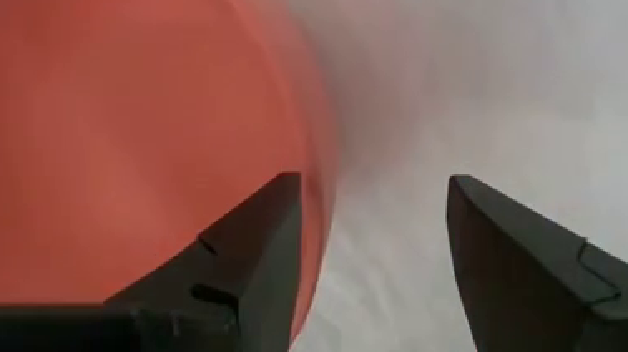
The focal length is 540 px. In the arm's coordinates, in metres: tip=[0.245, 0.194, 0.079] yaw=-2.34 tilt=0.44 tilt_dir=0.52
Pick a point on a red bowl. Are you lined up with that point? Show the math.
Red bowl: at (85, 80)
Spot straight below the gripper: (447, 112)
Gap right in the picture ≈ -0.123 m
Gap up in the picture ≈ 0.006 m
Picture right, in the arm's axes = (cos(yaw), sin(yaw)) = (cos(-2.34), sin(-2.34)) = (-0.696, -0.718)
Picture up, in the arm's axes = (-sin(yaw), cos(yaw)) = (0.718, -0.696)
Move = gap right × picture right + gap up × picture up = -0.123 × (-0.696, -0.718) + 0.006 × (0.718, -0.696) = (0.090, 0.084) m
New position = tip + move = (0.245, 0.194) + (0.090, 0.084) = (0.335, 0.278) m
Distance to move = √(0.090² + 0.084²) = 0.123 m
Lined up (within 0.02 m)? 0.123 ≥ 0.02, so no
